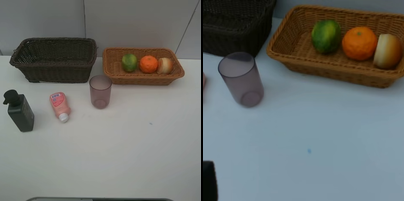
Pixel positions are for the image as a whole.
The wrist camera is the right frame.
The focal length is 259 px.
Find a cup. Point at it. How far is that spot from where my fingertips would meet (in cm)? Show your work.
Where the fingertips would meet: pixel (314, 171), depth ≈ 12.0 cm
Cup: pixel (242, 78), depth ≈ 42.0 cm
Forward = object depth - fingertip depth = 42.0 - 12.0 = 30.0 cm
Right of the fingertips ≈ -10.6 cm
Down from the fingertips ≈ -7.3 cm
Distance = √(forward² + right² + down²) = √(30.0² + (-10.6)² + (-7.3)²) = 32.6 cm
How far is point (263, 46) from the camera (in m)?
0.59
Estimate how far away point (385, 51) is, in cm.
46.3
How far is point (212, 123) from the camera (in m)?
0.47
